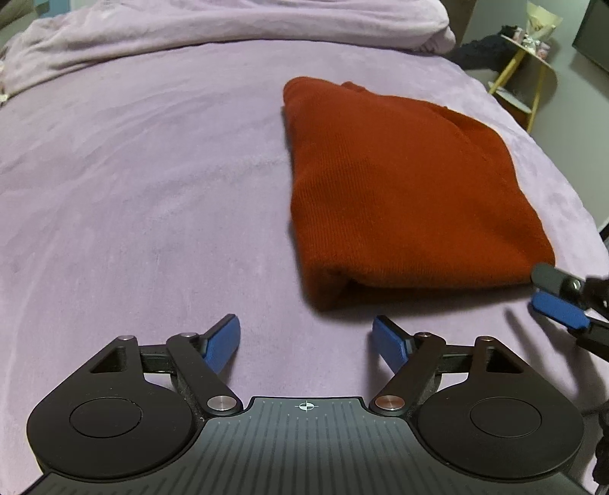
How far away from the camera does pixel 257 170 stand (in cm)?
23.8

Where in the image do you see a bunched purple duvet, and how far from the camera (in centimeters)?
[228, 30], 46.5 centimeters

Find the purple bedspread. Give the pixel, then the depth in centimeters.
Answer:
[133,190], 21.0 centimeters

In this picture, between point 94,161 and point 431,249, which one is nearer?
point 431,249

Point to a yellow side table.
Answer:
(537, 95)

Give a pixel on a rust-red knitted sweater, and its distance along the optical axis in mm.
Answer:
(400, 198), 170 mm

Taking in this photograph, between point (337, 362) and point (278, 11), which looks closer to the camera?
point (337, 362)

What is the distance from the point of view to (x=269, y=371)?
5.68 inches

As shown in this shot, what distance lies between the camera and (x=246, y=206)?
213mm

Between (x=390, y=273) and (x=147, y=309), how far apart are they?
0.14 meters

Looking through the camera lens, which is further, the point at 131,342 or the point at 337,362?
the point at 337,362

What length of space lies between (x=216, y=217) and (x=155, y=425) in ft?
0.56

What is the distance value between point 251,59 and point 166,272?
435 millimetres

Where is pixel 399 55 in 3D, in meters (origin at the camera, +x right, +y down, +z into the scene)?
(0.233, -0.488, 0.553)

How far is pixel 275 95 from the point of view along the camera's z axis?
0.33 meters

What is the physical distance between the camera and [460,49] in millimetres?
1591

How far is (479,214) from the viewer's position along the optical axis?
183mm

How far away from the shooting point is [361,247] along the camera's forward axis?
15.3 cm

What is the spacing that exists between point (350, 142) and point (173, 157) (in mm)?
165

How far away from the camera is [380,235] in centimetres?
15.5

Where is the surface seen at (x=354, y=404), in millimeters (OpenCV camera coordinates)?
(12, 37, 62)
